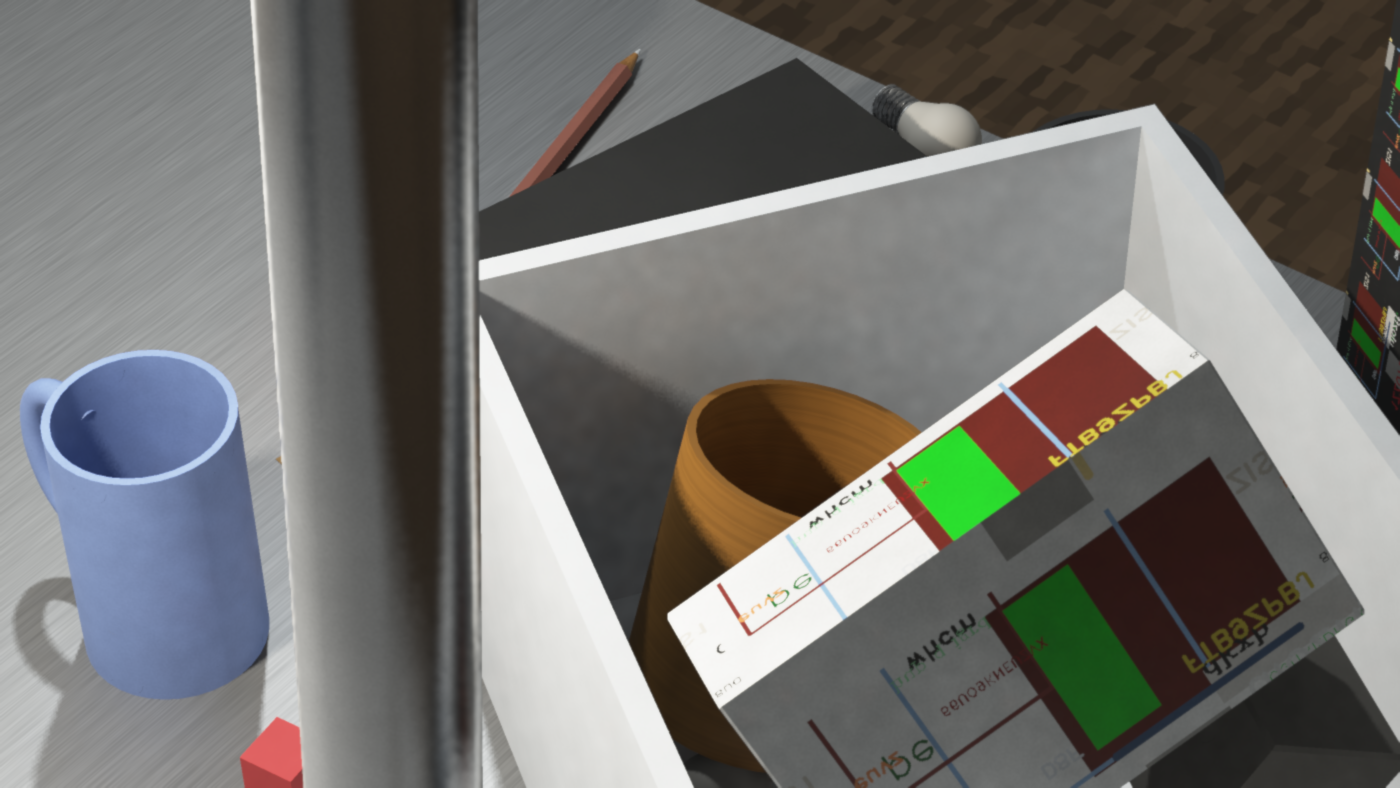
I want to know how far the pencil near <580, 123> is from the bulb near <926, 122>.
A. 0.23 meters B. 0.06 meters C. 0.10 meters D. 0.15 meters
D. 0.15 meters
Work out how far the pencil near <580, 123> is from the camera's viewpoint.
A. 1.36 meters B. 1.91 meters
A. 1.36 meters
From the camera's point of view, is the mug near <157, 533> more than 0.44 meters away?
A. No B. Yes
B. Yes
